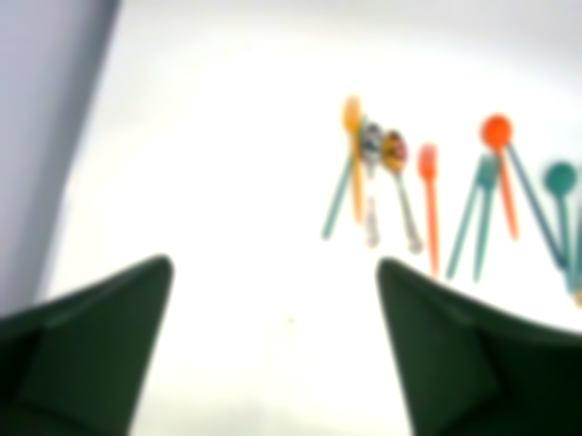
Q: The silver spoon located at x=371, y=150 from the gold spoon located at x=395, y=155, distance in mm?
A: 31 millimetres
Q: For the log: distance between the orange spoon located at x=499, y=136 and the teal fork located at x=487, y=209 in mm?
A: 105 millimetres
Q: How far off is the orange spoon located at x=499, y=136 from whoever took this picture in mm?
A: 479 millimetres
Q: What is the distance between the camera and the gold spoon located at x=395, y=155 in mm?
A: 458 millimetres
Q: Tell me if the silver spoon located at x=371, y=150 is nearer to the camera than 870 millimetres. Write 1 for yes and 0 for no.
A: 1
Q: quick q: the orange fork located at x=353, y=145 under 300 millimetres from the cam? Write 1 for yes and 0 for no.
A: 0
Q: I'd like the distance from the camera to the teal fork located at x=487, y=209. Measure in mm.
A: 462 millimetres
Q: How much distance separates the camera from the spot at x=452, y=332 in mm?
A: 83 millimetres
